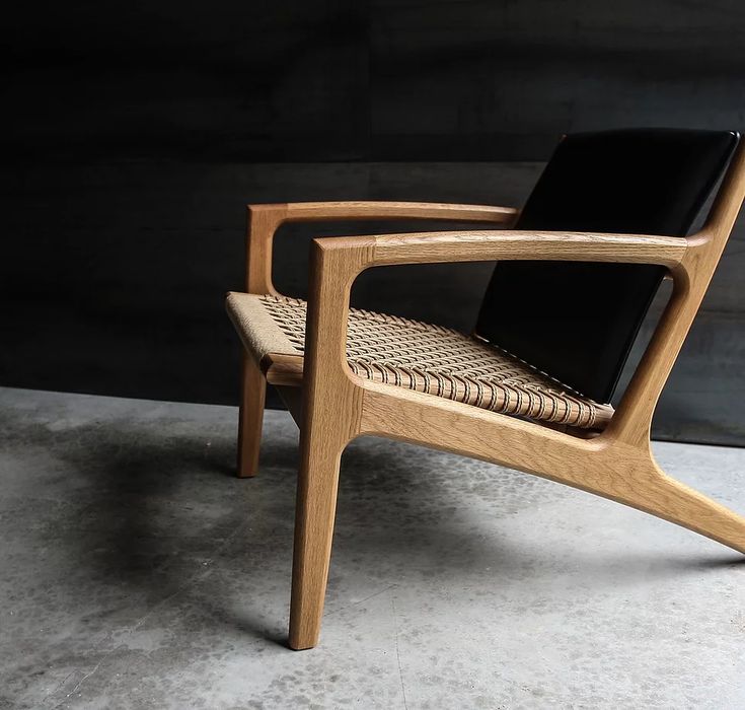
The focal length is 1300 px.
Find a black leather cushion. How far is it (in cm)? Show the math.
Location: (592, 293)
Endpoints: (531, 362), (671, 129)
Span in the image = √((671 - 531)² + (362 - 129)²) = 272 px
Real span ≈ 43.4 cm
Distance from the camera = focal length · real span / span in the image = 1300 · 43.4 / 272 = 207.4 cm
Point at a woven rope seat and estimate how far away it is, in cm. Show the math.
Location: (416, 360)
Endpoints: (230, 311), (610, 412)
Span in the image = √((610 - 230)² + (412 - 311)²) = 393 px
Real span ≈ 59.8 cm
Distance from the camera = focal length · real span / span in the image = 1300 · 59.8 / 393 = 197.8 cm
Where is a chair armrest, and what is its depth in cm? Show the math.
Location: (445, 249)
Endpoints: (308, 300), (685, 239)
Span in the image = √((685 - 308)² + (300 - 239)²) = 382 px
Real span ≈ 51.8 cm
Distance from the camera = focal length · real span / span in the image = 1300 · 51.8 / 382 = 176.3 cm
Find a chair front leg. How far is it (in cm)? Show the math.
Location: (313, 529)
Endpoints: (301, 649), (321, 420)
Span in the image = √((321 - 301)² + (649 - 420)²) = 230 px
Real span ≈ 32.1 cm
Distance from the camera = focal length · real span / span in the image = 1300 · 32.1 / 230 = 181.4 cm
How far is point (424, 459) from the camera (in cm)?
258.4
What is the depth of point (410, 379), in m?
1.845
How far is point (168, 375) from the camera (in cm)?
300.1
